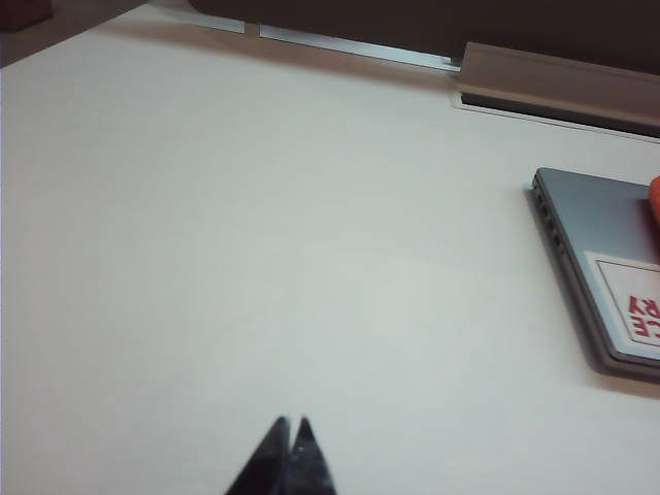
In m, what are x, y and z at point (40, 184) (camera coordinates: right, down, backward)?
(-0.222, -0.048, -0.350)

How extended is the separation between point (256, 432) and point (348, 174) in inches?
10.24

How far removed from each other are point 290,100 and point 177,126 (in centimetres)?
14.2

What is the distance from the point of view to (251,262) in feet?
1.02

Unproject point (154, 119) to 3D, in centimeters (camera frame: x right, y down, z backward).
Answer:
(-18.0, -12.6, -45.8)

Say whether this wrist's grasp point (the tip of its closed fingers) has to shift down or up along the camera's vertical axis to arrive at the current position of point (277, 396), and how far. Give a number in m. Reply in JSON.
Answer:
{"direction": "down", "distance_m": 0.036}

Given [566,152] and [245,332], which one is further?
[566,152]

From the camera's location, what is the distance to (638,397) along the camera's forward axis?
0.871 feet

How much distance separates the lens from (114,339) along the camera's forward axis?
24.9 cm

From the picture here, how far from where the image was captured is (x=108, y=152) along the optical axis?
1.306ft

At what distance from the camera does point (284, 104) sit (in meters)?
0.53

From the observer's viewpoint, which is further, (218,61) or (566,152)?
(218,61)

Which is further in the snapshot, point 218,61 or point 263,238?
point 218,61

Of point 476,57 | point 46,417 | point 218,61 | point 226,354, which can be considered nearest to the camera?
point 46,417

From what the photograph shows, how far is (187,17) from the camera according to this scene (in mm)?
748

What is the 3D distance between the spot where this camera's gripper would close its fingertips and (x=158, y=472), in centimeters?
13.6

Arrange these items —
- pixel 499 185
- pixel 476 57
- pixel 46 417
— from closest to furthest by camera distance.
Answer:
pixel 46 417
pixel 499 185
pixel 476 57

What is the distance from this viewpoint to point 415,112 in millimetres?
564

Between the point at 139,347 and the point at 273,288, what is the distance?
0.08m

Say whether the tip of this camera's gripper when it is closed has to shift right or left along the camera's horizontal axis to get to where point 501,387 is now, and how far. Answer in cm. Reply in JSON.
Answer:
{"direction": "right", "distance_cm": 9.9}

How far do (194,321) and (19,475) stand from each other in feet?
0.34

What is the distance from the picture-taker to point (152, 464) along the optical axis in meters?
0.20

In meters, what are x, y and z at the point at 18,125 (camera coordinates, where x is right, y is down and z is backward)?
(-0.283, -0.109, -0.414)

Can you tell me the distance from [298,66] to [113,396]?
523mm

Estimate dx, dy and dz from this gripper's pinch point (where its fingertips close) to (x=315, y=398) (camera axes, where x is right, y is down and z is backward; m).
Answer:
(-0.003, 0.038, -0.142)

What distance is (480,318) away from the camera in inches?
11.80

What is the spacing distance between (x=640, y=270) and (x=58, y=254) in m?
0.39
